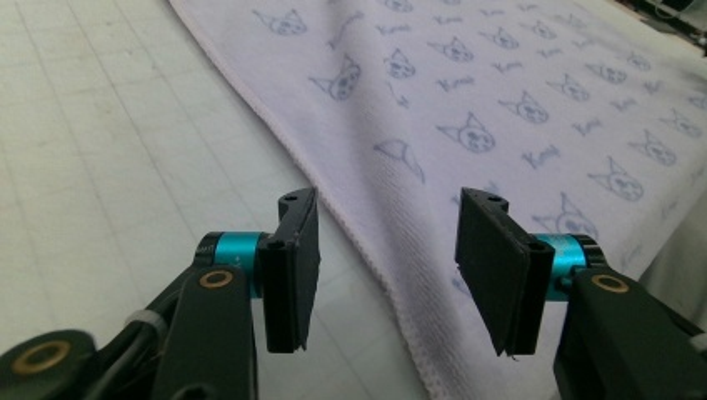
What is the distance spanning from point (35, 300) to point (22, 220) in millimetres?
28

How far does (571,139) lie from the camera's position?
0.680 ft

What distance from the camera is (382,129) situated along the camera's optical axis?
16.6 cm

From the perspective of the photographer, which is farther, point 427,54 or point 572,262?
point 427,54

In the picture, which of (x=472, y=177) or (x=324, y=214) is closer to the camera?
(x=324, y=214)

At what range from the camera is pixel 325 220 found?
0.440 feet

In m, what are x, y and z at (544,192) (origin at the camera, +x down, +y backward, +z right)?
(-0.004, -0.173, 0.091)

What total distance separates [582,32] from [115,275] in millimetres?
382

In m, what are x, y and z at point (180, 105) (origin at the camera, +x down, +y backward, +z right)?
(-0.040, -0.153, -0.073)

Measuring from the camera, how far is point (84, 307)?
98 millimetres

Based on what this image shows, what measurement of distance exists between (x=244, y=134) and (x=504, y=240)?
11.4cm

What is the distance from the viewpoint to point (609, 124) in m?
0.228

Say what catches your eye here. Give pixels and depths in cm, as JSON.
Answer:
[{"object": "hem", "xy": [366, 242], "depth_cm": 13.0}]

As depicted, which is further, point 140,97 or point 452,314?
point 140,97

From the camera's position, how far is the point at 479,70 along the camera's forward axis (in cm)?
23.0

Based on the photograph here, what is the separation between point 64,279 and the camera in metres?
0.101

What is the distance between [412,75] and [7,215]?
0.612 feet

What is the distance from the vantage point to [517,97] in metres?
0.222
